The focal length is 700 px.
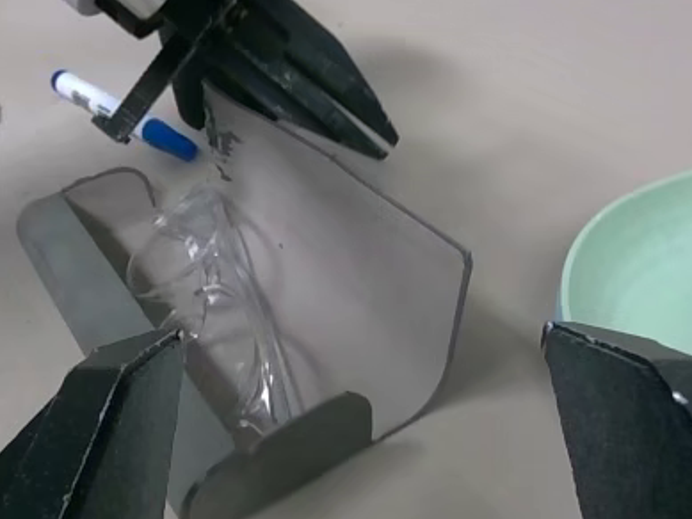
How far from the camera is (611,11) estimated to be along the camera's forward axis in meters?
0.46

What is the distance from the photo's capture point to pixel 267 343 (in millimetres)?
227

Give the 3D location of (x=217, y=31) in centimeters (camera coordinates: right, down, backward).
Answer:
(-4.1, -7.3, -22.4)

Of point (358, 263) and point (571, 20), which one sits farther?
point (571, 20)

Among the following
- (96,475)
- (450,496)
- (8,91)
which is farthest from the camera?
(8,91)

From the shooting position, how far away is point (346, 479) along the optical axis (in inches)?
7.56

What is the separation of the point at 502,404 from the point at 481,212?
0.10m

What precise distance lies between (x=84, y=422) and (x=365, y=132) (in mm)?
190

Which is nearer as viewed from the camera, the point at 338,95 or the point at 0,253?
the point at 338,95

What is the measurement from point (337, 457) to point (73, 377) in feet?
0.41

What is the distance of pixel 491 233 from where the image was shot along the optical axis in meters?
0.28

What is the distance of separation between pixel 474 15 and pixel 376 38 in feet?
0.23

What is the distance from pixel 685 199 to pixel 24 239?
238mm

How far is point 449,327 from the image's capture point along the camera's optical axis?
20.2 cm

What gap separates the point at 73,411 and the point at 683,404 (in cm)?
6.3

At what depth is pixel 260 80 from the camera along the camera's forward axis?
0.760ft

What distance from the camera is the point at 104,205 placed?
10.52 inches

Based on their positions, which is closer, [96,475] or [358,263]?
[96,475]

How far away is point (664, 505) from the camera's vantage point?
0.244ft

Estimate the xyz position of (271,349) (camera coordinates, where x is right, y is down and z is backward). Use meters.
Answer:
(-0.024, 0.029, -0.226)

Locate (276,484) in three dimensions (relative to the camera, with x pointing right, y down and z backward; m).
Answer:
(-0.018, 0.059, -0.181)

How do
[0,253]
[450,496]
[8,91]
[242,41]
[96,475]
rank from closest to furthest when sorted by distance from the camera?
[96,475] < [450,496] < [242,41] < [0,253] < [8,91]

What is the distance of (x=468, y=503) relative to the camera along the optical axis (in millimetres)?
187
